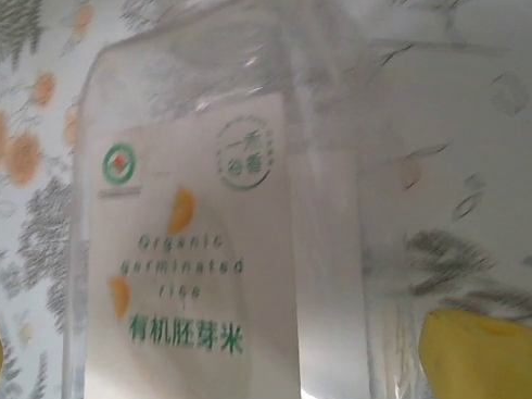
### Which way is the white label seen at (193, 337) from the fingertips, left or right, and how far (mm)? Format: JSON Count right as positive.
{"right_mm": -4}

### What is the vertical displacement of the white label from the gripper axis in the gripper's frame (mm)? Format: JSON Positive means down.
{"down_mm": 2}

